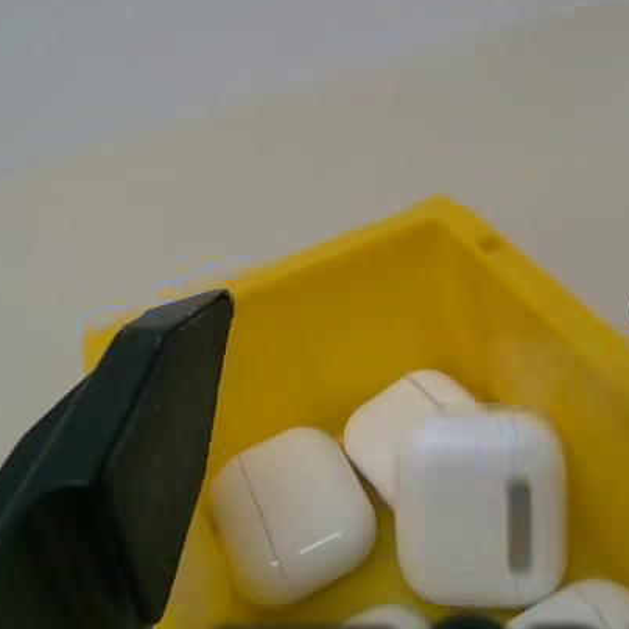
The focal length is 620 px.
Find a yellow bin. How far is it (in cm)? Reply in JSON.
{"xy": [425, 288], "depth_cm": 20.8}
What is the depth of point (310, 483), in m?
0.190
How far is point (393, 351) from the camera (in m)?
0.215
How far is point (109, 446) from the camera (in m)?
0.060
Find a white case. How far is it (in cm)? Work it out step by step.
Pixel: (480, 478)
Edge pixels: (396, 509), (565, 509)
Apparent size = 565 - 396 = 169 px
Physical size ≈ 4.6 cm
Distance from the camera = focal length · physical size / apparent size = 620 · 4.6 / 169 = 16.9 cm
